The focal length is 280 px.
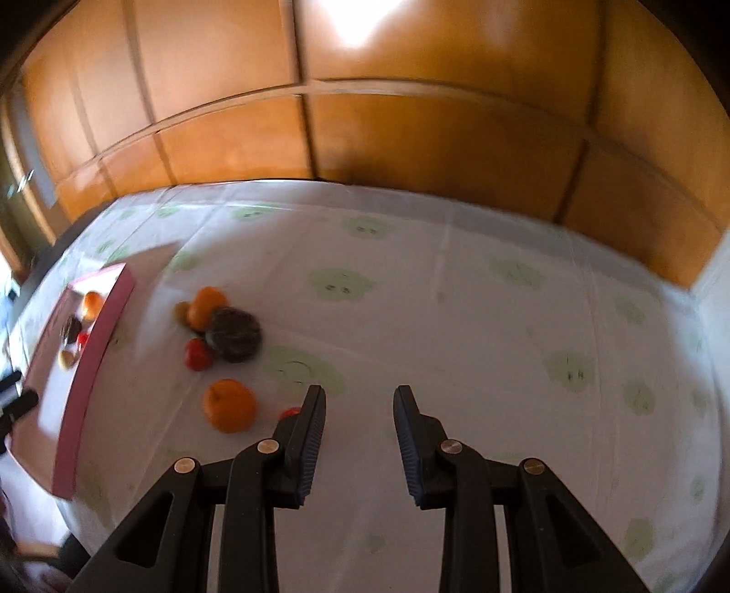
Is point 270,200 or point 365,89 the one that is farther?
point 270,200

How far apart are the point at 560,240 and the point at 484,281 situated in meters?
0.169

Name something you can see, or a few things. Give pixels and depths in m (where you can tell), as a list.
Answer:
- small olive fruit [183,313]: 0.229 m
- dark fruit [235,340]: 0.201 m
- red tomato [197,355]: 0.199 m
- small red fruit [290,413]
- white tablecloth [502,342]: 0.220 m

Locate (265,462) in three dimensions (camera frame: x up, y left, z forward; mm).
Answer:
(-41, 26, 69)

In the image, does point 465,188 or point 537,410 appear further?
point 465,188

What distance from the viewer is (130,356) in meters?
0.218

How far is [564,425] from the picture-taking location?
0.559ft

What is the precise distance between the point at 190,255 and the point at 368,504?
0.334 m

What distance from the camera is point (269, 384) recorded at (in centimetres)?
20.7

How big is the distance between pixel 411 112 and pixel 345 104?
91mm

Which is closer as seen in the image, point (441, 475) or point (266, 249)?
point (441, 475)

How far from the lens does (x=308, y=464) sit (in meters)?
0.076

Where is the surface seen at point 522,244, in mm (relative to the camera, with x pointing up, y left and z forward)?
(91, -199, 294)

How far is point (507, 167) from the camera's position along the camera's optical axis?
11.56 inches

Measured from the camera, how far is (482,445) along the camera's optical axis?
0.562 feet

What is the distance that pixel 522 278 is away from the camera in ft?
0.860

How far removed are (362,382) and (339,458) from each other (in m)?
0.060

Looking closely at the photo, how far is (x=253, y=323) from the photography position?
21.6 centimetres
